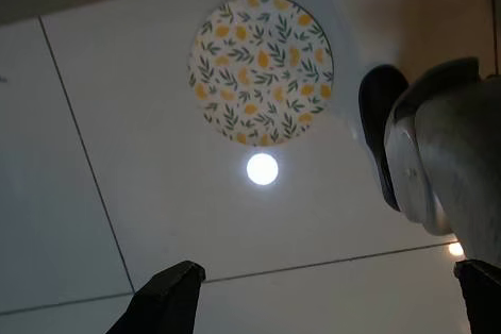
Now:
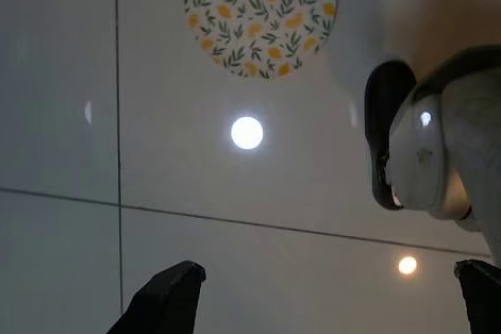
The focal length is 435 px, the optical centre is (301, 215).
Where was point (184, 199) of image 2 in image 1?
hidden
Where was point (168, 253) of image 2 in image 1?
hidden
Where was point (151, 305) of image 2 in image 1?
on the gripper
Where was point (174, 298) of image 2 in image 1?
on the gripper
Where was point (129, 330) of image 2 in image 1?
on the gripper
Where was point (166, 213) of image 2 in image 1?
hidden
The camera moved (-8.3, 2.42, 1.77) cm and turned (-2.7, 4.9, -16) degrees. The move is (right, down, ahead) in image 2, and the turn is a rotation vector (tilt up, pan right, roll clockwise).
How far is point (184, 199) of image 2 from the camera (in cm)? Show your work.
Match in image 1: hidden, so can't triangulate
Depth ≈ 65.2 cm
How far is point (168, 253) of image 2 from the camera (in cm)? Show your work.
Match in image 1: hidden, so can't triangulate
Depth ≈ 68.3 cm
